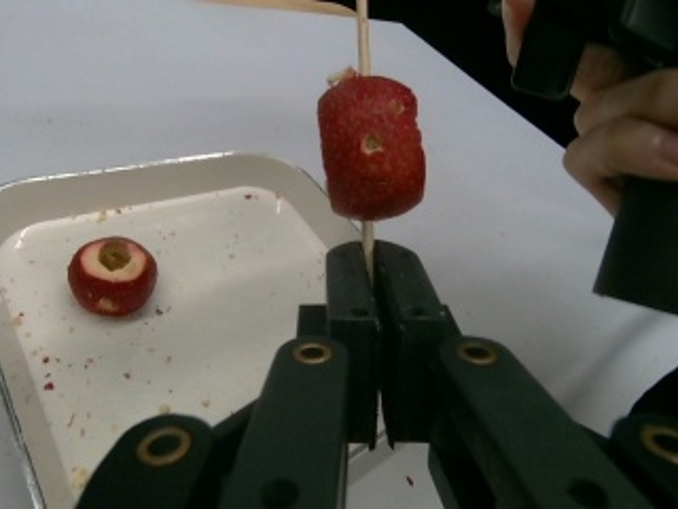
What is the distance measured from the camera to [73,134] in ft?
0.75

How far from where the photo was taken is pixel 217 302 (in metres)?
0.18

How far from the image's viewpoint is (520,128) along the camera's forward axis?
1.471ft

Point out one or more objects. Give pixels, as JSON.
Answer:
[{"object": "skewer", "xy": [361, 41]}]

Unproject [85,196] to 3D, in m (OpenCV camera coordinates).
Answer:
(-0.107, -0.025, 0.189)

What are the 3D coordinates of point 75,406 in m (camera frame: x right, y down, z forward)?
(-0.082, 0.047, 0.138)

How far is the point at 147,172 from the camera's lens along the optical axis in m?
0.20

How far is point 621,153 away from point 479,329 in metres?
0.12

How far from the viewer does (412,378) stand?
7.3cm

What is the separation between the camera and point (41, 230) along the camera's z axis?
0.587 feet

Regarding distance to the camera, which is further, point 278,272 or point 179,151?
point 179,151

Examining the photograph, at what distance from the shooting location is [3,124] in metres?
0.22

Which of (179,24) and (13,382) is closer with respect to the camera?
(13,382)

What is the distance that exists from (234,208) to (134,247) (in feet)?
0.22

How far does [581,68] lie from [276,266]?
138 mm

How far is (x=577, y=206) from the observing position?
36.7 cm

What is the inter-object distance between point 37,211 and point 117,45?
0.18m

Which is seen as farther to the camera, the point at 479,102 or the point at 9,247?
the point at 479,102
